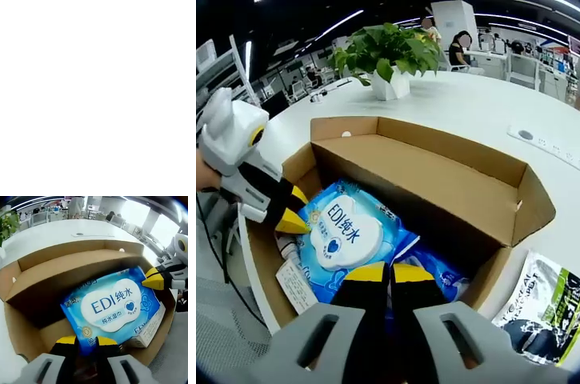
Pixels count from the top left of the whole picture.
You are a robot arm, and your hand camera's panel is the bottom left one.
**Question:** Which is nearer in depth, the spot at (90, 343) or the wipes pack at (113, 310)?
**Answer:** The spot at (90, 343).

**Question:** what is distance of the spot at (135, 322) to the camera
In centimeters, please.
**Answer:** 11.7 centimeters.

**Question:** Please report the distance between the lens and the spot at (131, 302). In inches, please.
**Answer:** 5.0 inches.

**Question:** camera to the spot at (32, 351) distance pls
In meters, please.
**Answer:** 0.057 meters.

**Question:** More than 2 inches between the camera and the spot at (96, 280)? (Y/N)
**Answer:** Y.

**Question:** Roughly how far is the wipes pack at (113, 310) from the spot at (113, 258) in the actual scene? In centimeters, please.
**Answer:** 8.4 centimeters.

